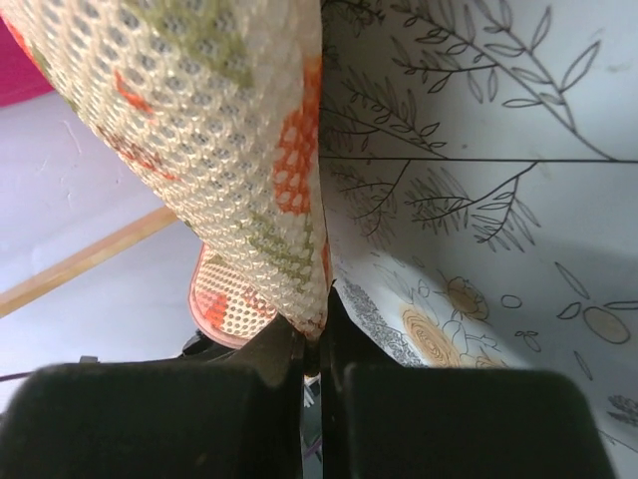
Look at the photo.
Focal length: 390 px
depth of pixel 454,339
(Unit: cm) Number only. 15.1
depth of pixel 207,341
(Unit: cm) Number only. 46.2
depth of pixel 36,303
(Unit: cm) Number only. 69.0
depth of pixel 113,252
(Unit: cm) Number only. 56.0
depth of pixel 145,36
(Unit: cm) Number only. 5.0
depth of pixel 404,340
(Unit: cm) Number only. 20.5
